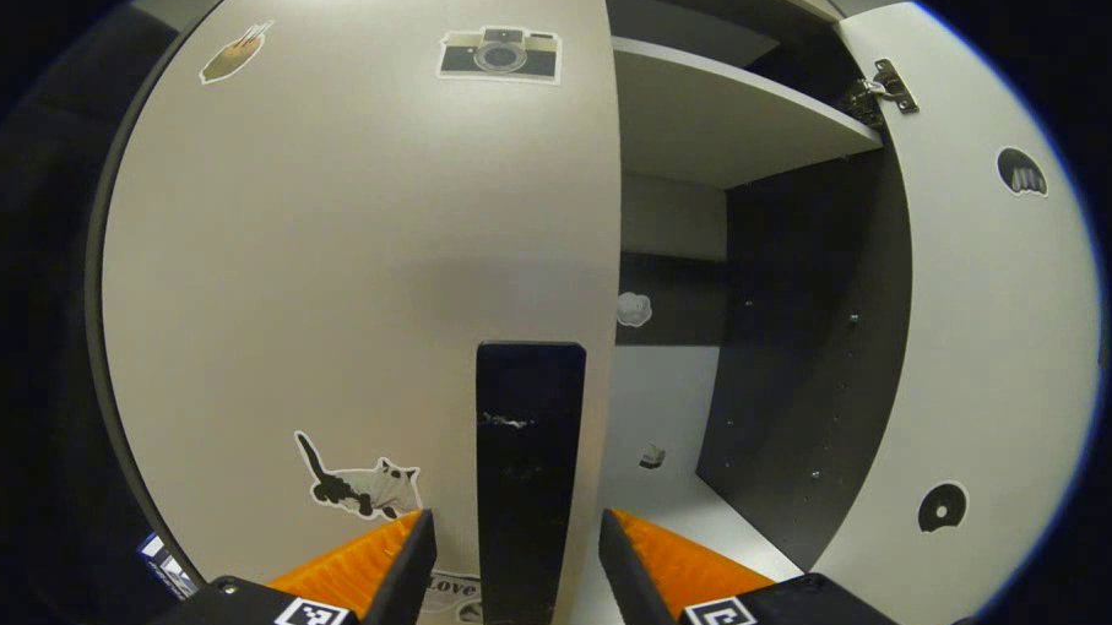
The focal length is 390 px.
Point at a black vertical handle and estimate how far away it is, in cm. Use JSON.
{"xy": [526, 371], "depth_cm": 10.6}
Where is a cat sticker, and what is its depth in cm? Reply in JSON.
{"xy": [374, 490], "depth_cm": 14.6}
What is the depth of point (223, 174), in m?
0.116
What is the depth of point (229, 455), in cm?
13.9
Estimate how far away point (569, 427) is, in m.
0.109
